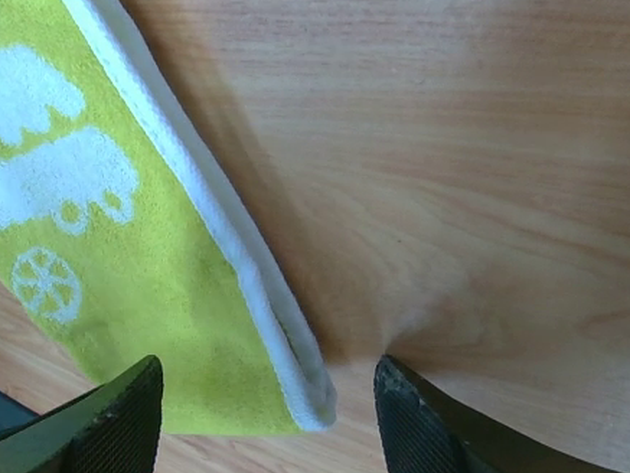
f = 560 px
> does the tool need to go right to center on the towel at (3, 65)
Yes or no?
no
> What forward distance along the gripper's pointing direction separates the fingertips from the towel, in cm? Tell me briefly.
6.2cm forward.
